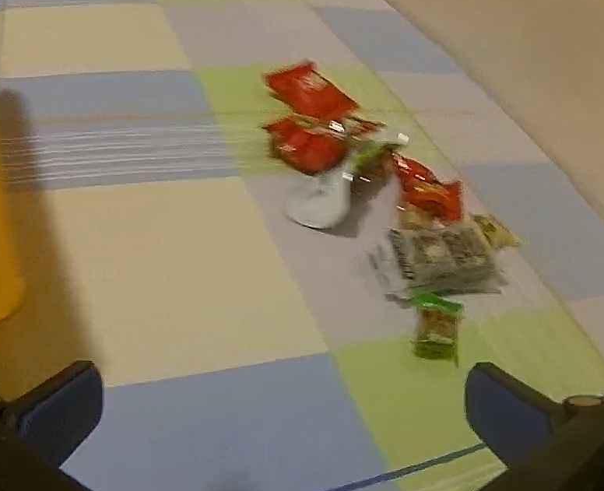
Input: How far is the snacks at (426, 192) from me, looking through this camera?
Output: Around 39.2 centimeters
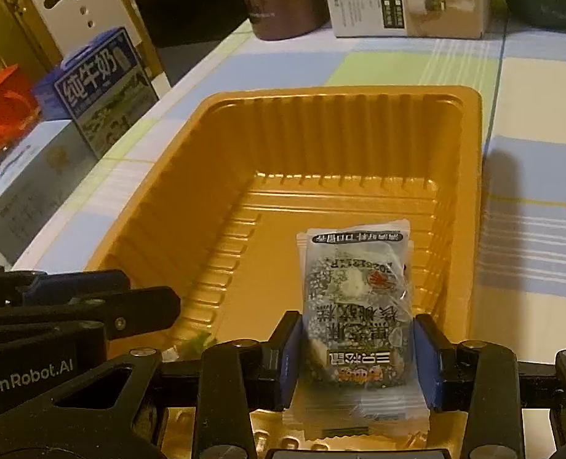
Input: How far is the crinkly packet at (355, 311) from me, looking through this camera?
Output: Around 14.1 centimeters
